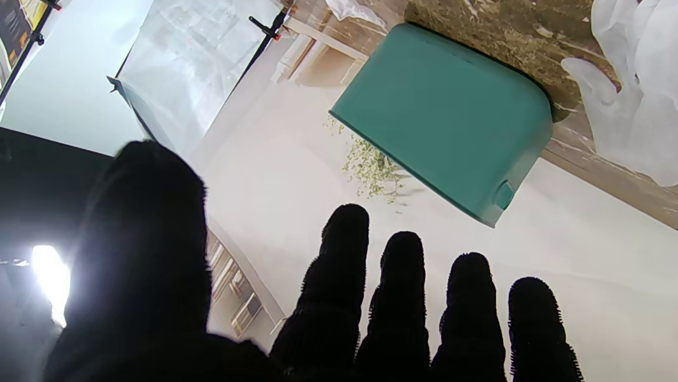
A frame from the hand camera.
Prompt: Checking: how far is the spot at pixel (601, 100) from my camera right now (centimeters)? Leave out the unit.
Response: 26.6

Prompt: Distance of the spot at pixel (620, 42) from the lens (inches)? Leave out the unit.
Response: 7.8

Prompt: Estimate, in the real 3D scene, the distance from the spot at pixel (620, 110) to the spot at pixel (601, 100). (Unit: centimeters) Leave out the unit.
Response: 2.2

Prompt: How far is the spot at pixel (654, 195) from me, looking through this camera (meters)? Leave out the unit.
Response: 0.398

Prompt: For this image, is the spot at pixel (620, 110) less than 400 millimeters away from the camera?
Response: yes

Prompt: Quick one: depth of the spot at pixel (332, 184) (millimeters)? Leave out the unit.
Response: 894

